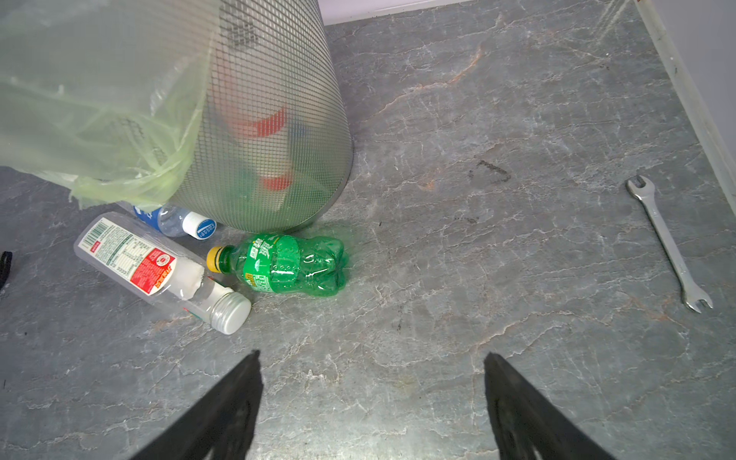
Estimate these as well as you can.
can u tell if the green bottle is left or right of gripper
left
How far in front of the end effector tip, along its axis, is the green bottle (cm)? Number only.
15.9
